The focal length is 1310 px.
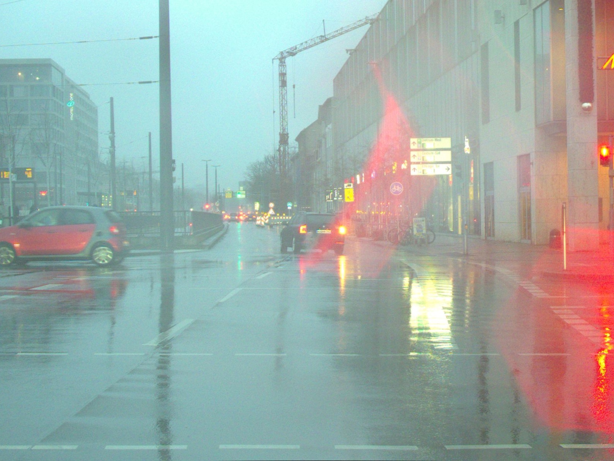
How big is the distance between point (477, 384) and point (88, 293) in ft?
88.3

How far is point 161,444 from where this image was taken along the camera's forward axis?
8298mm

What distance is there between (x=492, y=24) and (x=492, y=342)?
50.1 feet

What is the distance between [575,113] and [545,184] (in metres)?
3.80

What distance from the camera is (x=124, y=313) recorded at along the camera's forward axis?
3325cm

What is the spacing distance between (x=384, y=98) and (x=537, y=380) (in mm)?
13749

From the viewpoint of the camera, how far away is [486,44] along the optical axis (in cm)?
5598

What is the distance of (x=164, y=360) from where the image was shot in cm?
1282

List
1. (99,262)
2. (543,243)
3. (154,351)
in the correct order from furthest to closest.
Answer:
(543,243) > (99,262) > (154,351)

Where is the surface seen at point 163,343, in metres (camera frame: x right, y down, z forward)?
(-1.56, 1.21, 14.27)

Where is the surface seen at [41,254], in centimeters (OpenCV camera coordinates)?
(-671, 60, 3328)

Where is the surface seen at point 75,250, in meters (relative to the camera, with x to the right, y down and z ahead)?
(-5.85, 0.49, 33.17)

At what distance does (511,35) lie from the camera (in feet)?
188

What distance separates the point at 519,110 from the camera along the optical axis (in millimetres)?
55683

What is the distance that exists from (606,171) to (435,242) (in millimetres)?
13024

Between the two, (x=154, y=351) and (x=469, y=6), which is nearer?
(x=154, y=351)

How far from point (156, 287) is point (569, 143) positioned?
75.2 ft

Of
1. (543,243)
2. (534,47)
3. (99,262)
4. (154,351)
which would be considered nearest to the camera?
(154,351)

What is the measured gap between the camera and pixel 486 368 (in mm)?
56350

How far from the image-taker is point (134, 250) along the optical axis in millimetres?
33064

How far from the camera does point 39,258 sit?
3326cm

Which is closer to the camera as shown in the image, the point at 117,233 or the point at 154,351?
the point at 154,351
